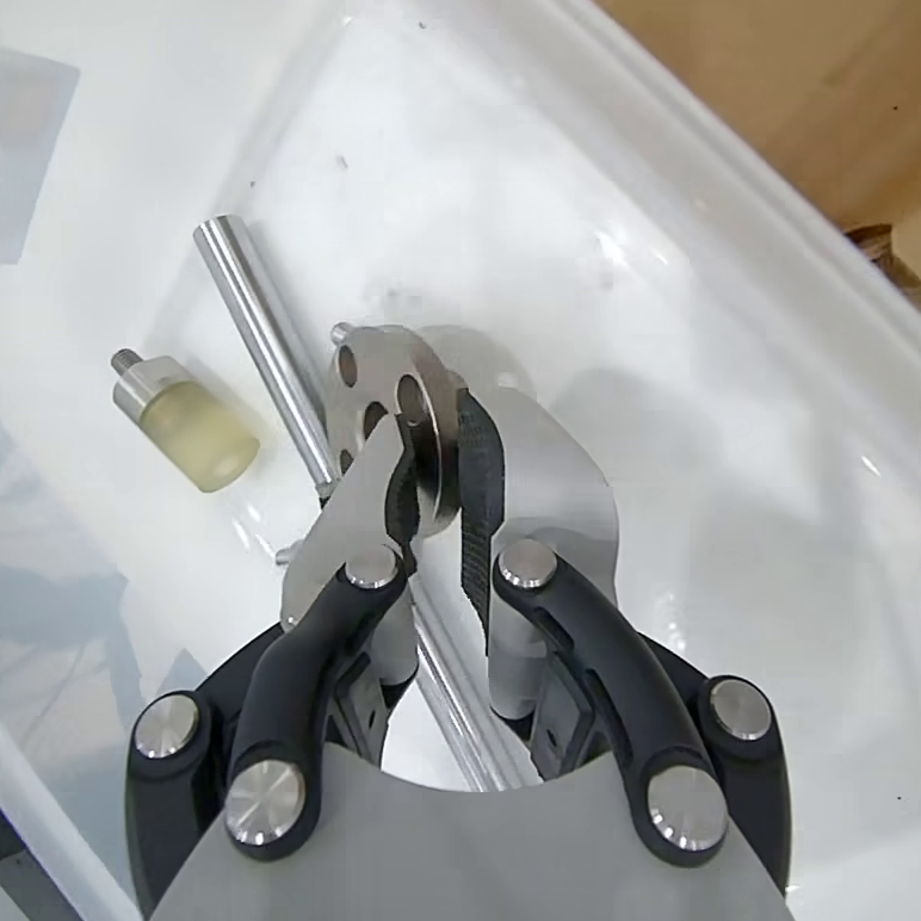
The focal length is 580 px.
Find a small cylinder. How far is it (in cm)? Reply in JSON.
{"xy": [185, 420], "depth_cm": 19.0}
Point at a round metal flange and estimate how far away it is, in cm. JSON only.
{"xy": [378, 375], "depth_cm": 12.7}
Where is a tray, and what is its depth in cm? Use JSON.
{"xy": [730, 155], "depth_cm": 12.3}
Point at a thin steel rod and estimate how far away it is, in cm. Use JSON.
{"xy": [251, 313], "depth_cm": 17.9}
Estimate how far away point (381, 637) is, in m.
0.08
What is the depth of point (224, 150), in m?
0.18
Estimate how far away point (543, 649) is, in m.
0.08
